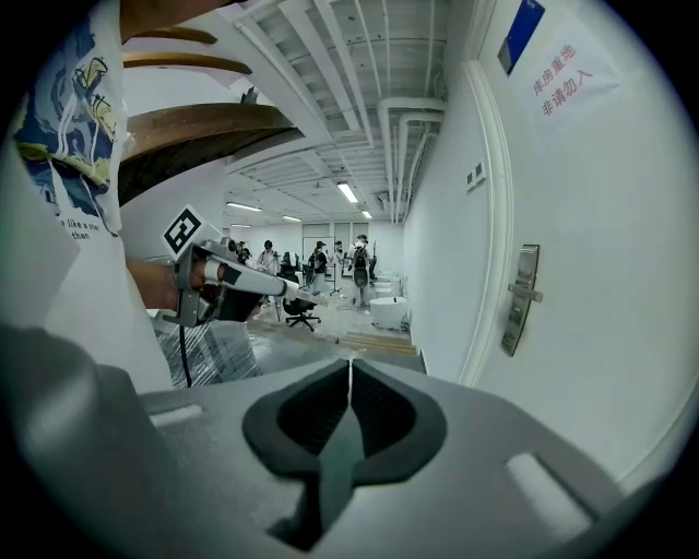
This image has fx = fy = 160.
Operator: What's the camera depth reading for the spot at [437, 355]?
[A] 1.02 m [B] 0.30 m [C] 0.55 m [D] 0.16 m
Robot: A
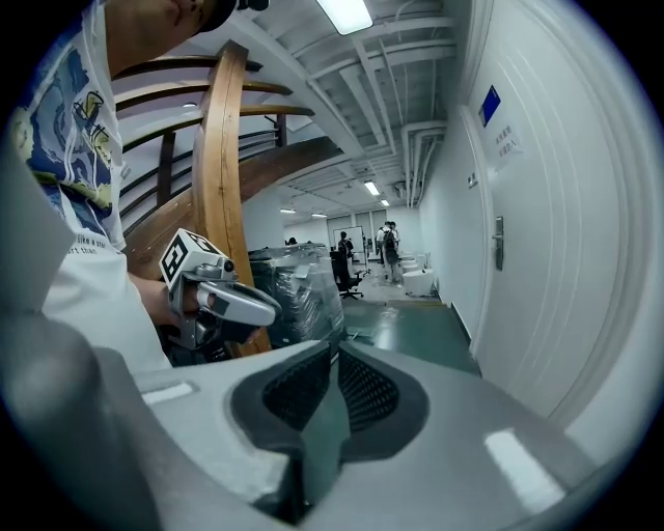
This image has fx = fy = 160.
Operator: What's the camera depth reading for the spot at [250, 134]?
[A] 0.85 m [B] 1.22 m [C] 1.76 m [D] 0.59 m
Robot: C
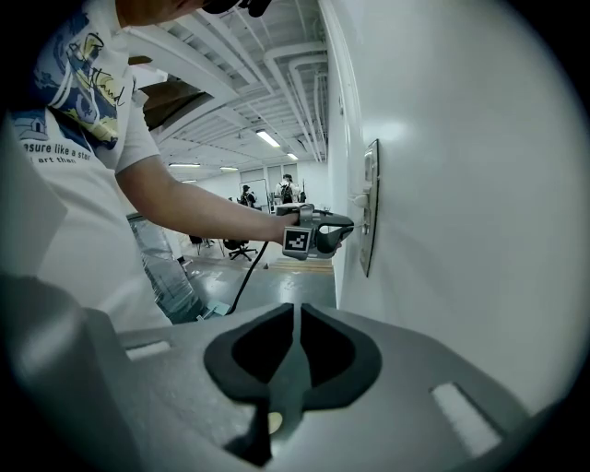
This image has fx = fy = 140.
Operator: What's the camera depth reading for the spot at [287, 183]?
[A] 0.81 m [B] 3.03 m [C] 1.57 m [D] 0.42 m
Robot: B
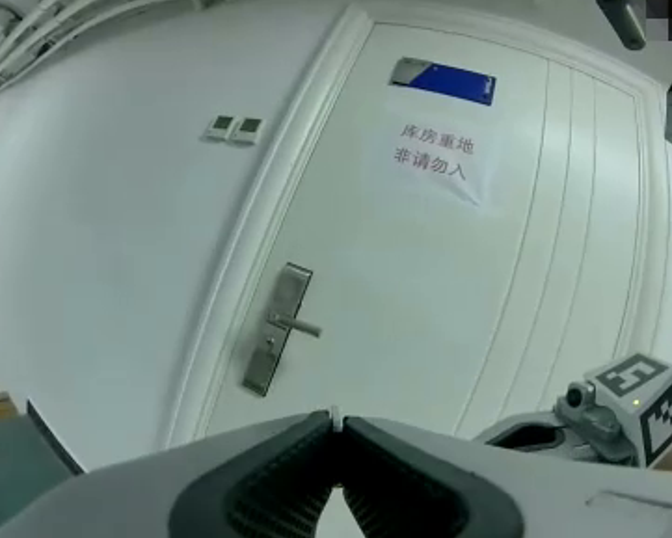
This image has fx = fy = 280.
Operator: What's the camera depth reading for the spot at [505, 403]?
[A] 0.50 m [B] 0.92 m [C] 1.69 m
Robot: A
